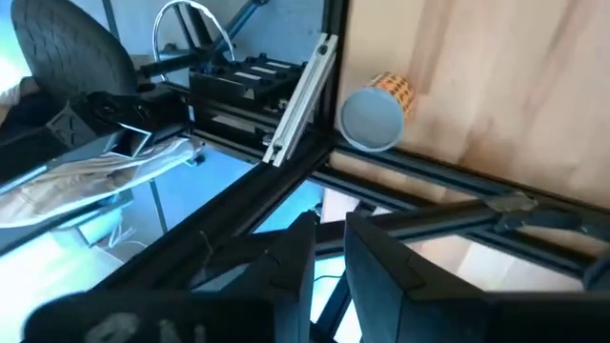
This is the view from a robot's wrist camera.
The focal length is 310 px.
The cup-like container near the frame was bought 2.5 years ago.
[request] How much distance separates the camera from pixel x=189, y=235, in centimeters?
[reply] 21.4 centimeters
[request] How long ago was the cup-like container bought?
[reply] It was bought 2.5 years ago.
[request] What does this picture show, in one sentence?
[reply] A tilted wrist-camera view shows black gripper fingers and dark metal framing beside a wooden surface, with a round cup-like container on it and a blue-lit floor to the left.
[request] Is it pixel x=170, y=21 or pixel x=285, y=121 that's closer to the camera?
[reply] Pixel x=285, y=121
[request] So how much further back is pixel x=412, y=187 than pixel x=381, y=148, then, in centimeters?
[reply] 6.1 centimeters
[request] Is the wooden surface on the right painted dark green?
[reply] No, it's light brown.
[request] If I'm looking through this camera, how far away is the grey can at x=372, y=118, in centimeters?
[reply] 30.2 centimeters
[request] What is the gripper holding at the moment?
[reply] Nothing.
